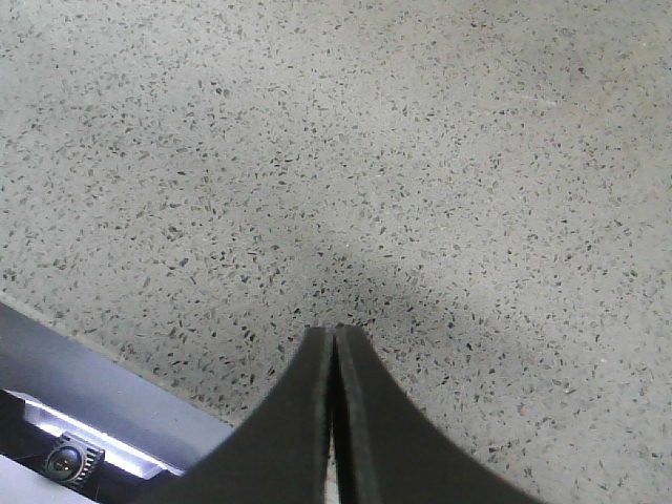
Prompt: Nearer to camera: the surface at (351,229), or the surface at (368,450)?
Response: The surface at (368,450) is in front.

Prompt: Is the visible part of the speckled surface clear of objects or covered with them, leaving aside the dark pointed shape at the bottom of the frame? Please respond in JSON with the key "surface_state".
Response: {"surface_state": "clear"}

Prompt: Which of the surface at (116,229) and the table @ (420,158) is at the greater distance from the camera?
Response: The table @ (420,158) is more distant.

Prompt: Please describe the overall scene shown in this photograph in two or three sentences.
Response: A pale grey surface covered with dark speckles fills most of the view. A dark, pointed shape, likely part of the gripper, extends upward from the bottom edge. In the lower left corner, beyond the edge of the surface, there is a darker area containing a bright strip and a small round, dark component.

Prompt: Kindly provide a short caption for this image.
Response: Speckled grey surface viewed from a gripper camera

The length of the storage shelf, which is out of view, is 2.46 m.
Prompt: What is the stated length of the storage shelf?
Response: 2.46 m

